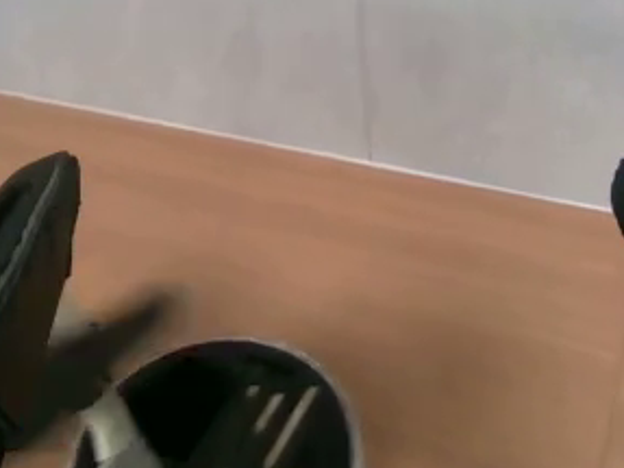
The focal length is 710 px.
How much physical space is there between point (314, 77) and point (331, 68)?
0.025 meters

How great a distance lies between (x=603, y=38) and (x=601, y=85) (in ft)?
0.152

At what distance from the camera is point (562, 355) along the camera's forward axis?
0.656m

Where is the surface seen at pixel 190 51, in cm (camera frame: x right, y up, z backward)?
(-14.4, 21.6, -83.2)

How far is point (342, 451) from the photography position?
1.213ft

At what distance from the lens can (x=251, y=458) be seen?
0.370 m

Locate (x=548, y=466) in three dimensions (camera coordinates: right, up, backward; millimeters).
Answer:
(186, -182, -575)

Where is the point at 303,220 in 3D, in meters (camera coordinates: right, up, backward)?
(-0.010, 0.015, -0.805)

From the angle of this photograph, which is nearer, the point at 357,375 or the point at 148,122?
the point at 357,375

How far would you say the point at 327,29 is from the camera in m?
0.734

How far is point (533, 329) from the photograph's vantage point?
0.682 meters

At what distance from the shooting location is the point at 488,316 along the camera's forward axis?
0.699 m

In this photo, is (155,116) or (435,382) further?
(155,116)

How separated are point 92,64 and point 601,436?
72.7cm

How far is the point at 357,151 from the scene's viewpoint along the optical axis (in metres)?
0.817

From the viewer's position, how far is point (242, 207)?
0.822 m

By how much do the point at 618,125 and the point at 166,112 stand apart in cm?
53.8

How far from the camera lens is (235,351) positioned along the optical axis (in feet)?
1.358

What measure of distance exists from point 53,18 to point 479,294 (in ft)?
2.063

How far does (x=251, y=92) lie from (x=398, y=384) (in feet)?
1.250

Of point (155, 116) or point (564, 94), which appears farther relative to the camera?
point (155, 116)
